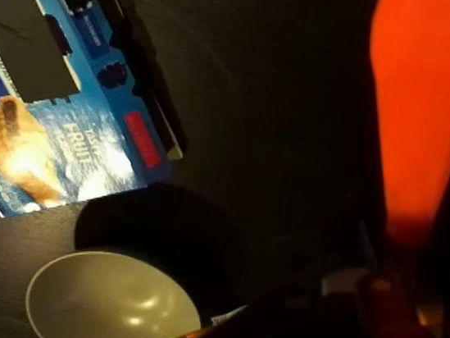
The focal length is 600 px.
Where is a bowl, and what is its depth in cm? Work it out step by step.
Location: (116, 311)
Endpoints: (38, 337), (168, 274)
Size in pixels = sqrt((168 - 38)**2 + (337 - 274)**2) = 144 px
True size ~ 14.9 cm
Distance = focal length * true size / size in pixels = 600 * 14.9 / 144 = 62.1 cm
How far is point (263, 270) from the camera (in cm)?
61.1
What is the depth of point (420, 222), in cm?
14.5
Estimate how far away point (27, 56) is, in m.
0.449
